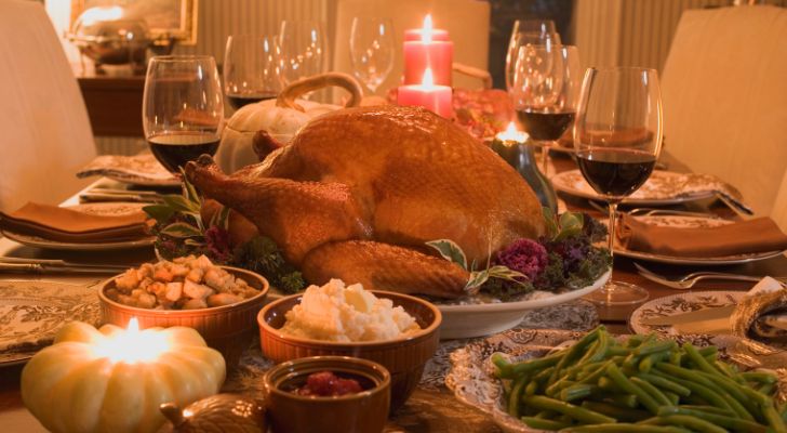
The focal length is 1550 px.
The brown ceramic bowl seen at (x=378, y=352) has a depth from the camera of 117 cm.
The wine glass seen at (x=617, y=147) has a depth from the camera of 153 cm.
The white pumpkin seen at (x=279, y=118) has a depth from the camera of 176 cm.
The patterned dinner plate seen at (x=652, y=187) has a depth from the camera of 204 cm.
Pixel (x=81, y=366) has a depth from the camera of 114 cm.
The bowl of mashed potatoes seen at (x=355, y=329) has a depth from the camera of 119 cm.
